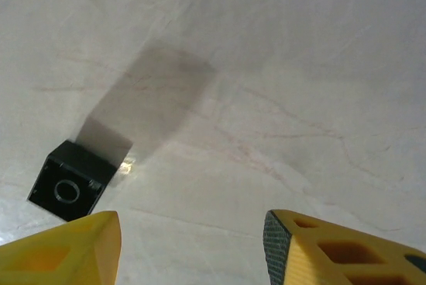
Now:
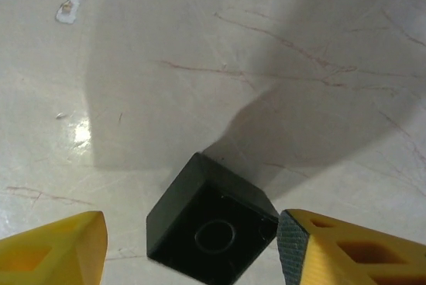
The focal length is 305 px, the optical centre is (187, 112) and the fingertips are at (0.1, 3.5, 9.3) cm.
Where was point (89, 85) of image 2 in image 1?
out of view
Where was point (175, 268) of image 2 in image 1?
[46, 208]
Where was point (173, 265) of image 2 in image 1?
[44, 206]
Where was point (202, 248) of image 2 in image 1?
[60, 200]
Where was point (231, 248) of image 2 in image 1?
[77, 200]
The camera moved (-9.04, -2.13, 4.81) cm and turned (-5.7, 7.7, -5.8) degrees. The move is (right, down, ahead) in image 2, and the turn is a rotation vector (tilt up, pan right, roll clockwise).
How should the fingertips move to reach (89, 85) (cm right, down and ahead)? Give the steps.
Match in image 1: out of view, so can't triangulate
Depth ≈ 10.0 cm
Right of the camera = (x - centre x) × depth / focal length = (89 - 187) × 10.0 / 305 = -3.2 cm
Down from the camera = (y - centre y) × depth / focal length = (85 - 112) × 10.0 / 305 = -0.9 cm
From the fingertips = (right, down, depth) - fingertips = (-3.2, -0.9, 10.0) - (0.1, 3.5, 9.3) = (-3.3, -4.4, 0.7) cm
Between the fingers? no
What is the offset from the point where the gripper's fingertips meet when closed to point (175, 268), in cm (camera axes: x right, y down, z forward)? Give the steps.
Match in image 1: (46, 208)
Lens distortion: small
Without the rotation = (46, 208) rotated by (5.7, -7.7, 5.8) degrees = (-11, 164)
Disparity in x = -11 - 175 = -186 px
Pixels from centre = -11 - 187 = -198 px
Depth = (focal length × move right - pixels from centre × move ahead) / disparity = (305 × (-9.04) - (-198) × 4.81) / (-186) = (-2757.2 - (-952.38)) / (-186) = -1804.82 / (-186) = 9.7 cm
Right of the camera = (x - centre x) × depth / focal length = (175 - 187) × 9.7 / 305 = -0.4 cm
Down from the camera = (y - centre y) × depth / focal length = (268 - 112) × 9.7 / 305 = 5.0 cm
From the fingertips = (right, down, depth) - fingertips = (-0.4, 5.0, 9.7) - (0.1, 3.5, 9.3) = (-0.5, 1.5, 0.4) cm
Between the fingers? maybe
